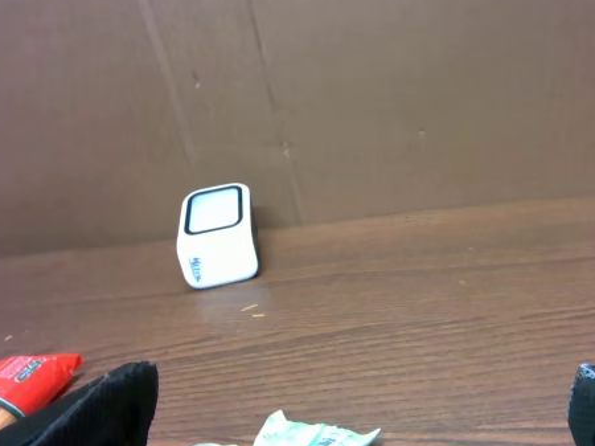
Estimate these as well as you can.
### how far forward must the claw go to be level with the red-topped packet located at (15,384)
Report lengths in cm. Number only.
19.8

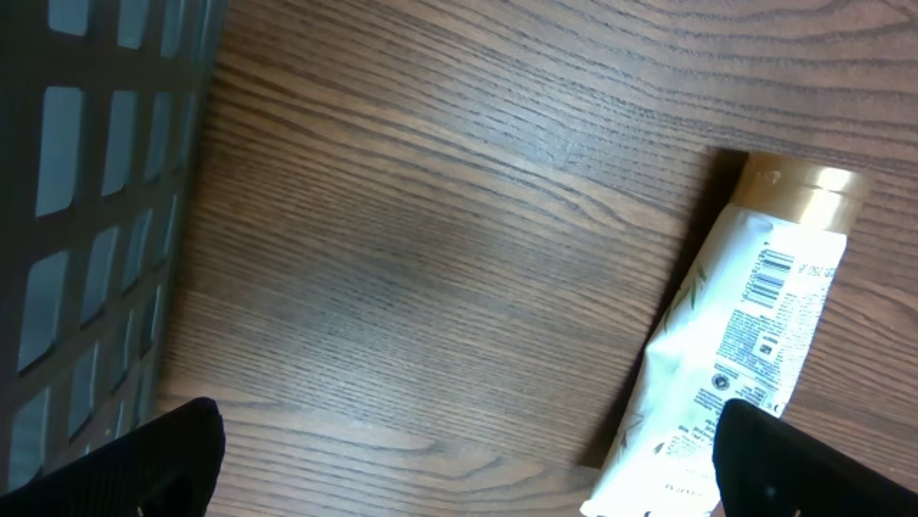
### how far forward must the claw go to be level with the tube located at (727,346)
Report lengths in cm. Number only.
12.3

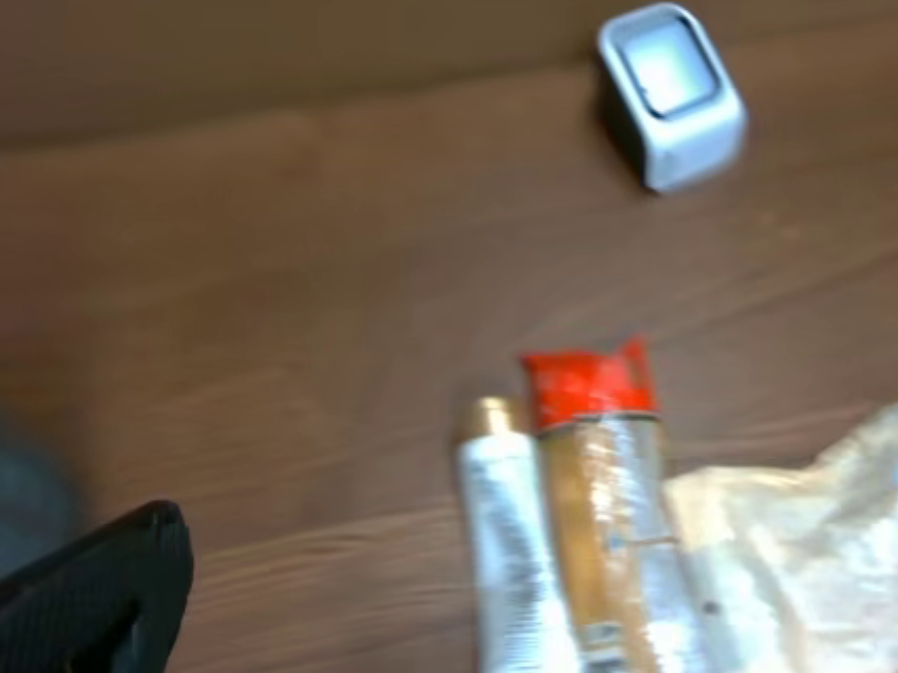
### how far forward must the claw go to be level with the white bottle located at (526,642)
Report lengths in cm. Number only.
18.6

